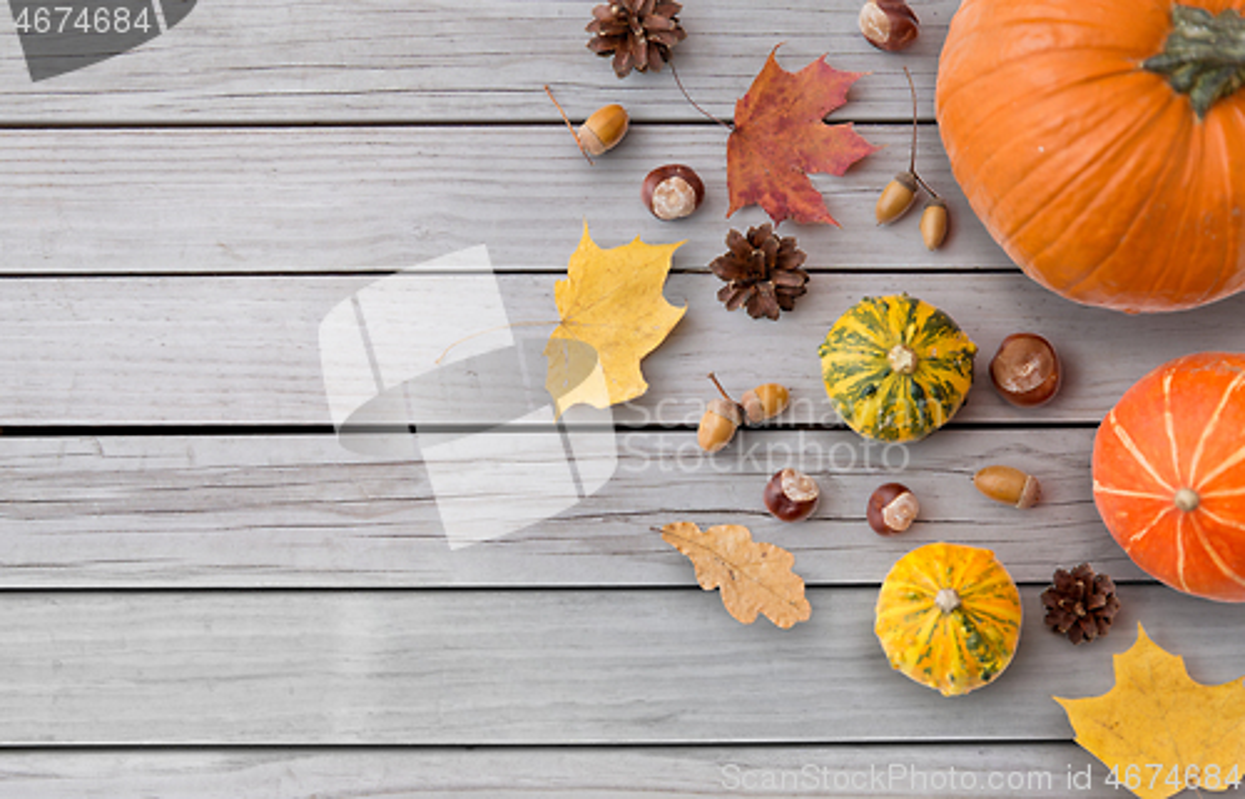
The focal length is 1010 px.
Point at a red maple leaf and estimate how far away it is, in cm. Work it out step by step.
Location: (790, 140)
Opposite edges: (768, 212), (822, 56)
Apparent size = sqrt((822 - 768)^2 + (212 - 56)^2) = 165 px
Actual size: about 8.3 cm
Distance from the camera = focal length * actual size / apparent size = 1010 * 8.3 / 165 = 50.8 cm
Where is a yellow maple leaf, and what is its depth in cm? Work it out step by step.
Location: (608, 322)
Opposite edges: (561, 414), (638, 240)
Apparent size = sqrt((638 - 561)^2 + (414 - 240)^2) = 190 px
Actual size: about 9.4 cm
Distance from the camera = focal length * actual size / apparent size = 1010 * 9.4 / 190 = 50.0 cm
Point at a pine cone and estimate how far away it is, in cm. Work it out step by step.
Location: (760, 272)
Opposite edges: (728, 245), (803, 294)
Apparent size = sqrt((803 - 728)^2 + (294 - 245)^2) = 90 px
Actual size: about 4.4 cm
Distance from the camera = focal length * actual size / apparent size = 1010 * 4.4 / 90 = 49.4 cm
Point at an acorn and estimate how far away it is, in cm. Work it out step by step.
Location: (718, 421)
Opposite edges: (710, 454), (725, 389)
Apparent size = sqrt((725 - 710)^2 + (454 - 389)^2) = 67 px
Actual size: about 3.2 cm
Distance from the camera = focal length * actual size / apparent size = 1010 * 3.2 / 67 = 48.2 cm
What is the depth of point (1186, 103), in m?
0.41
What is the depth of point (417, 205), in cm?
51.4
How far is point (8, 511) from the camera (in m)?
0.51
